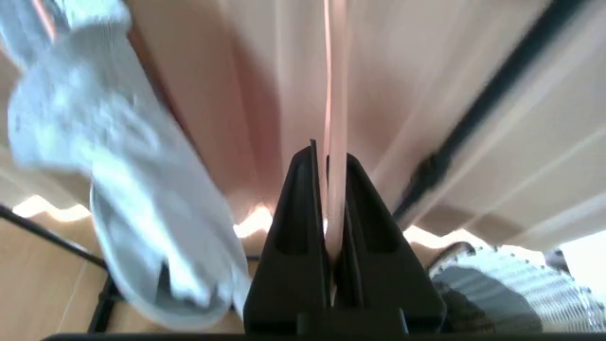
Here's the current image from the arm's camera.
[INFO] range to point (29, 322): 90 cm
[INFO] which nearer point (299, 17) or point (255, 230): Point (299, 17)
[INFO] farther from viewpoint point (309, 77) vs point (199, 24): Point (309, 77)
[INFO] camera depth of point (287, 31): 47 cm
